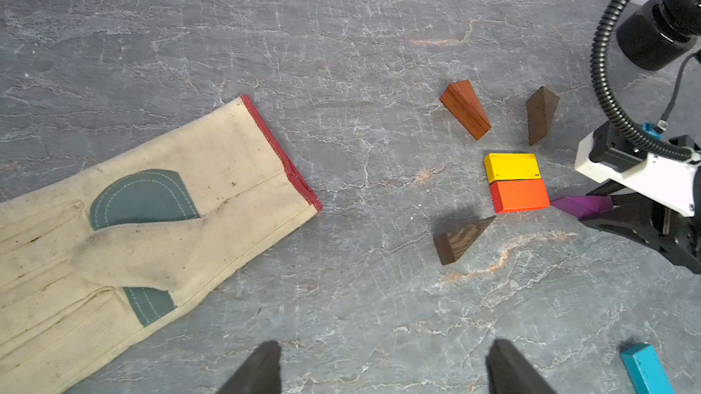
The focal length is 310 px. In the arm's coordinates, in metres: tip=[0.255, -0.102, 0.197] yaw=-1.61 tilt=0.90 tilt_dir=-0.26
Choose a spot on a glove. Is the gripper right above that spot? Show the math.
Glove: pixel (106, 253)
Where the gripper would land: (320, 336)
Error right in the picture ~ -0.156 m
Error up in the picture ~ 0.054 m
Picture right, in the arm's axes = (cos(yaw), sin(yaw)) = (cos(-1.61), sin(-1.61)) = (-0.039, -0.999)
Picture up, in the arm's axes = (-sin(yaw), cos(yaw)) = (0.999, -0.039)
Move = error right * picture right + error up * picture up = -0.156 * (-0.039, -0.999) + 0.054 * (0.999, -0.039) = (0.060, 0.154) m
Target = tip + move = (0.255, -0.102) + (0.060, 0.154) = (0.315, 0.052) m
Distance to move = sqrt(0.060**2 + 0.154**2) = 0.165 m
Lined up (within 0.02 m)? 0.165 >= 0.02, so no
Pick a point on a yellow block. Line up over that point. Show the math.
Yellow block: pixel (506, 166)
Where the gripper would land: (320, 336)
Error right in the picture ~ 0.190 m
Error up in the picture ~ 0.158 m
Picture right, in the arm's axes = (cos(yaw), sin(yaw)) = (cos(-1.61), sin(-1.61)) = (-0.039, -0.999)
Picture up, in the arm's axes = (-sin(yaw), cos(yaw)) = (0.999, -0.039)
Move = error right * picture right + error up * picture up = 0.190 * (-0.039, -0.999) + 0.158 * (0.999, -0.039) = (0.150, -0.196) m
Target = tip + move = (0.255, -0.102) + (0.150, -0.196) = (0.405, -0.298) m
Distance to move = sqrt(0.150**2 + (-0.196)**2) = 0.247 m
Lined up before moving (within 0.02 m)? 0.247 >= 0.02, so no
